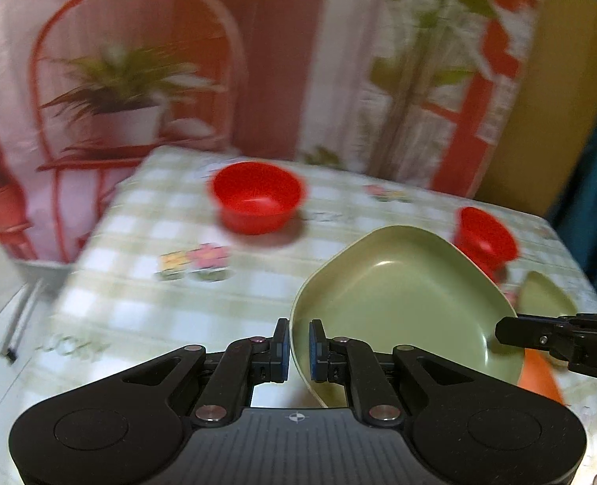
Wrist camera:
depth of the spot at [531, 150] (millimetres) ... 547
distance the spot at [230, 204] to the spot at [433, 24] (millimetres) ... 488
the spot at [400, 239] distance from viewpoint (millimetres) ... 200
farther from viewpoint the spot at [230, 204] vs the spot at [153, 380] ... spot at [230, 204]
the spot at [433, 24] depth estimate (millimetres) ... 373
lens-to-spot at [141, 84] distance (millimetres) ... 440
